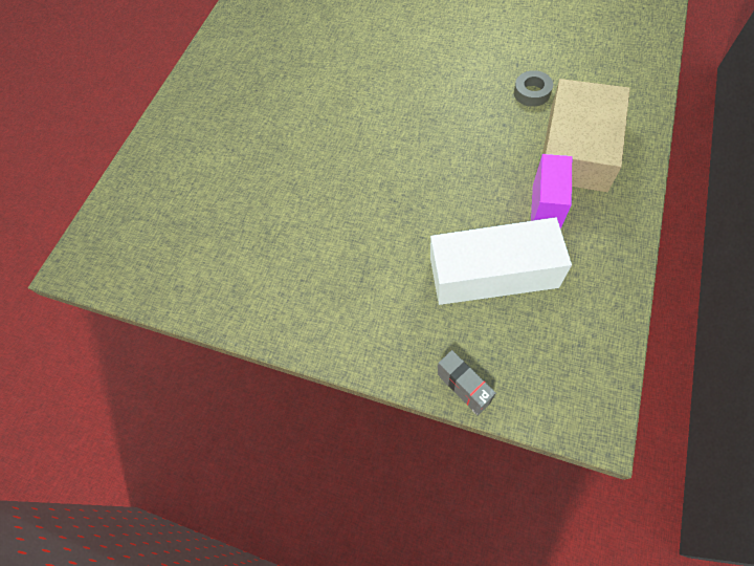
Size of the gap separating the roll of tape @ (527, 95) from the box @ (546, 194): 0.154 metres
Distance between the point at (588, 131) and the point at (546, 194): 0.134 metres
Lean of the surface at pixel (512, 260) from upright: 90°
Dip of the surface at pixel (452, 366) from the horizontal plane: 1°
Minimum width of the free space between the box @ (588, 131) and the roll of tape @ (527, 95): 0.013 metres
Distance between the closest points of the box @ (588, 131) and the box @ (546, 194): 0.006 metres
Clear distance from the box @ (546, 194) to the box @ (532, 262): 0.018 metres
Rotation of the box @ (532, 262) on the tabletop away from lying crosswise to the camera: 6°
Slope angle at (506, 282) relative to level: 90°
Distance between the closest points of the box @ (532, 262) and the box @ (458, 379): 0.081 metres
